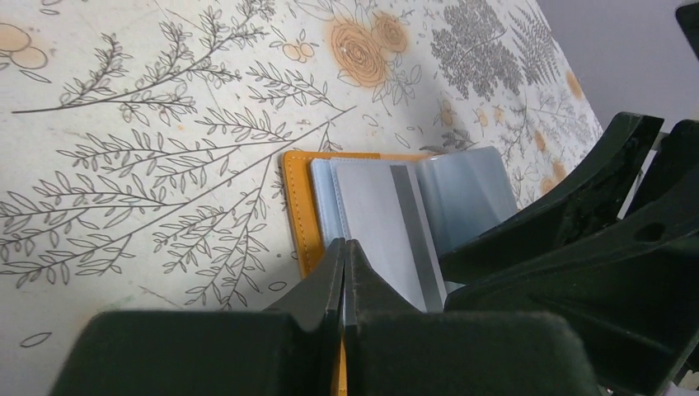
Question: how far away is the spot at pixel <411, 242> from the camera in this shot
A) 7 in B) 32 in C) 15 in D) 67 in
Answer: A

Question: Say whether the spot at pixel <613, 43> is located less than 7.7 in from the camera that shot this.
A) No B) Yes
Answer: A

Question: If I'm looking through this camera, how far away is the spot at pixel <485, 75>?
A) 19 in B) 7 in C) 4 in D) 12 in
Answer: D

Question: From where the camera is, is the spot at pixel <143, 202> the more distant one compared to the spot at pixel <511, 304>?
A) No B) Yes
Answer: A

Question: How far is the spot at pixel <418, 24> beyond the spot at pixel <421, 280> as seen from the camera?
A) 3 in B) 5 in
Answer: A

Question: What is the Euclidean distance between the spot at pixel <485, 75> and the spot at pixel <421, 280>?
A) 3 in B) 5 in C) 8 in
Answer: C

Question: Tell me the distance between the spot at pixel <143, 202> and the spot at pixel <418, 24>.
A) 17 in B) 9 in
Answer: B

